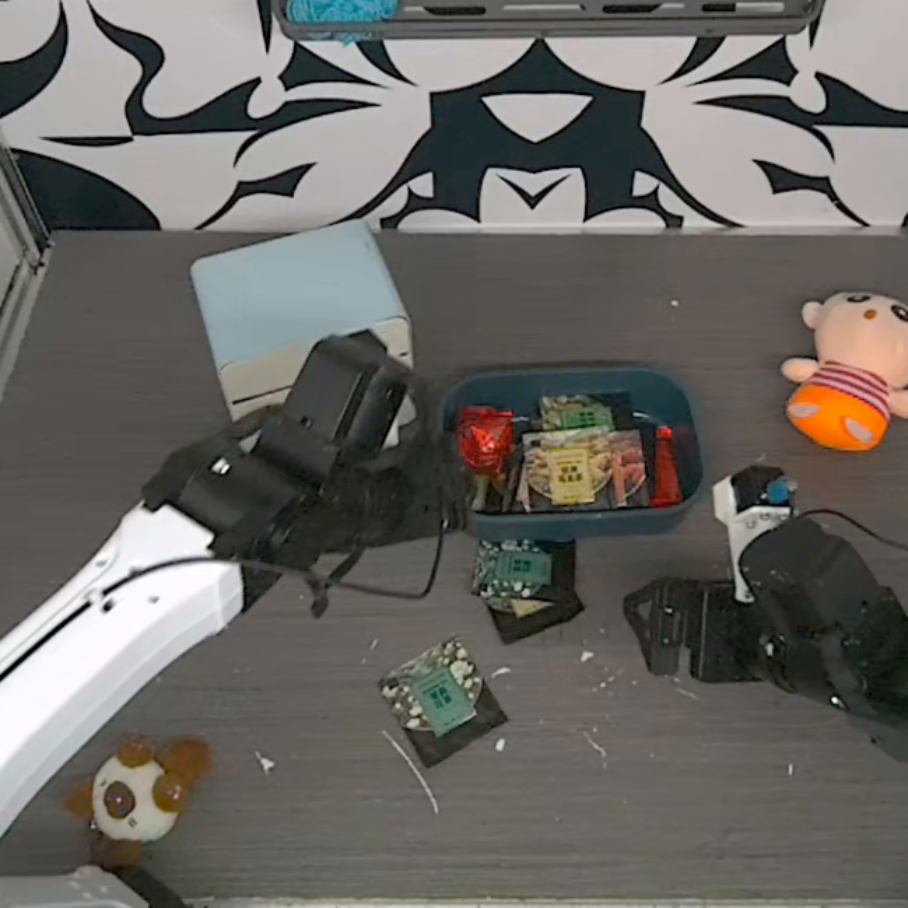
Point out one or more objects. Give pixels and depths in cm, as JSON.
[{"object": "bottom red tea bag", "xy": [665, 493], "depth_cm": 98.8}, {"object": "teal plastic storage box", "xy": [533, 448], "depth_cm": 97.5}, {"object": "pink baby plush doll", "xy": [872, 349], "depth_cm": 102.5}, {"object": "brown white plush dog", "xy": [132, 799], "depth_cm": 80.4}]
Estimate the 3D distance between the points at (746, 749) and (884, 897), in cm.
13.9
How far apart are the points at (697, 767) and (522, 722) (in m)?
0.145
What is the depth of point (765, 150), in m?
1.179
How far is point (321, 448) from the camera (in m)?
0.591
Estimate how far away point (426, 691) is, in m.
0.885
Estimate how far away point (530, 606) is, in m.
0.927
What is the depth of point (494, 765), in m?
0.855
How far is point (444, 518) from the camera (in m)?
0.691
